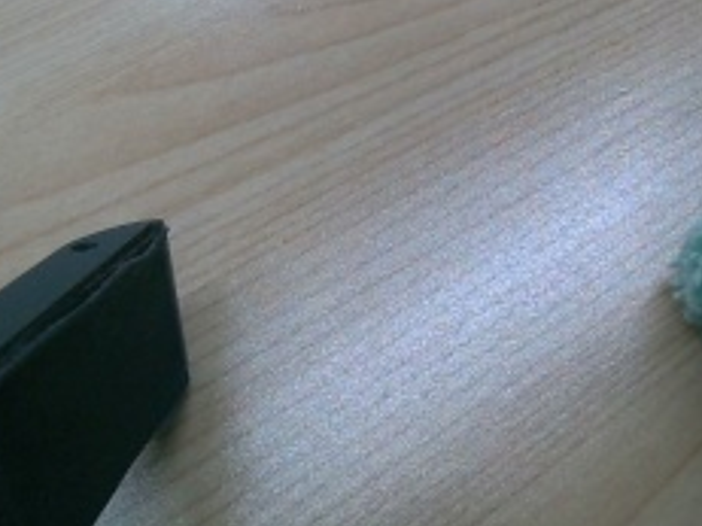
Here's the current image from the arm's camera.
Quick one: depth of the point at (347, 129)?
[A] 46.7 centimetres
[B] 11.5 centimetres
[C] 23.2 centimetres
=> [B] 11.5 centimetres
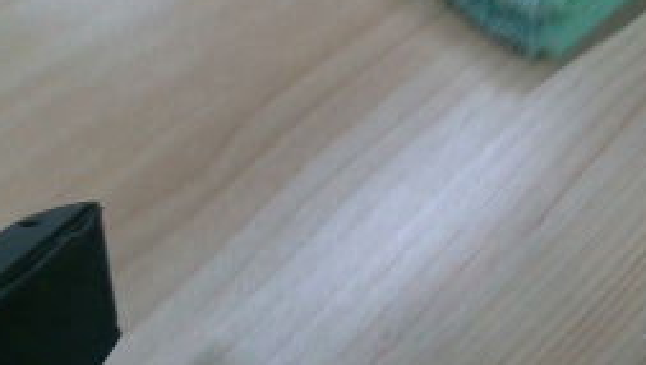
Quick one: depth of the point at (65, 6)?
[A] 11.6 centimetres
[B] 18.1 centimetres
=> [B] 18.1 centimetres
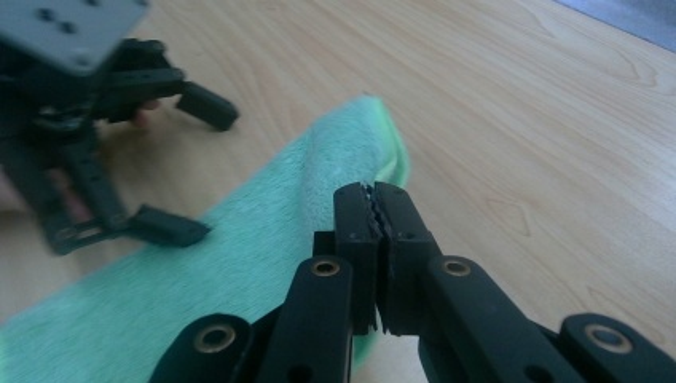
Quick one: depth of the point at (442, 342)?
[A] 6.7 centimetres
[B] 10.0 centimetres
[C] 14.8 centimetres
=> [A] 6.7 centimetres
